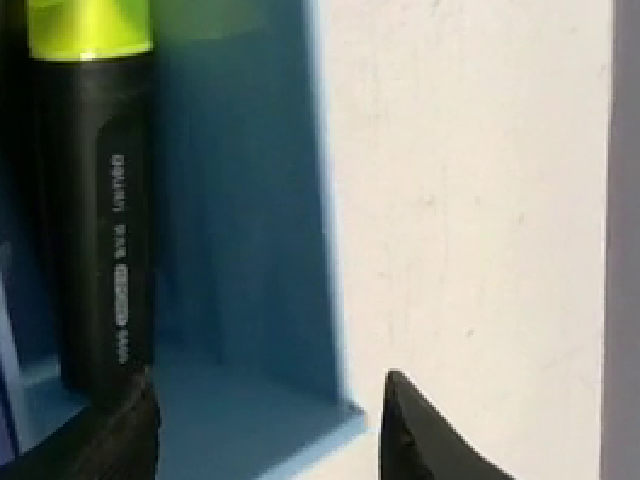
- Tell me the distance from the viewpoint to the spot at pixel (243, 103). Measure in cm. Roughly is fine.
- 19 cm
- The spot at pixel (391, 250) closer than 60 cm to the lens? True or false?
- true
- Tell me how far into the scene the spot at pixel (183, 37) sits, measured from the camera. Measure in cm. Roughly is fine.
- 20 cm
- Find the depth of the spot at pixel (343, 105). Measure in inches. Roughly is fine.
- 12 in
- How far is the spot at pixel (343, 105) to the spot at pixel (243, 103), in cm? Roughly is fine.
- 11 cm
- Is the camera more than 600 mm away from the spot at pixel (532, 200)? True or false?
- false
